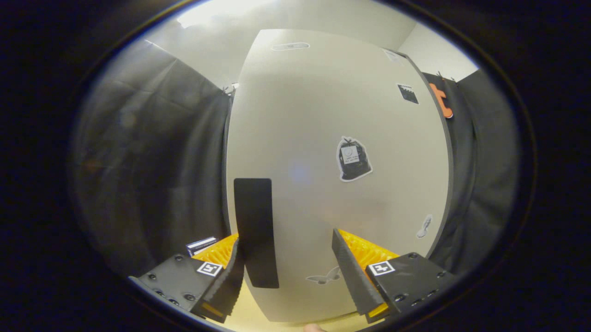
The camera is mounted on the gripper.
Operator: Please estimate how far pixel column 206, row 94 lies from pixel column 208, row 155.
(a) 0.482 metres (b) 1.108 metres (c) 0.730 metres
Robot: a
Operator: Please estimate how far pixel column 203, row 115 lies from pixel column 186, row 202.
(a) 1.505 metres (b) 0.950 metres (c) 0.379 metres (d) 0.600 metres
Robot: d
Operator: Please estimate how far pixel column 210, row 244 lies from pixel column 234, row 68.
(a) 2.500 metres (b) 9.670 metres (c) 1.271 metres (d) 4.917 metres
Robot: a
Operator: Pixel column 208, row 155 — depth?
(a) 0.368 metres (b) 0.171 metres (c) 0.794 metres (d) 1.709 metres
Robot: c
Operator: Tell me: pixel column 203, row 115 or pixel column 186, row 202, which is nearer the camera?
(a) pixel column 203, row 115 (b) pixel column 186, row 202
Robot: b
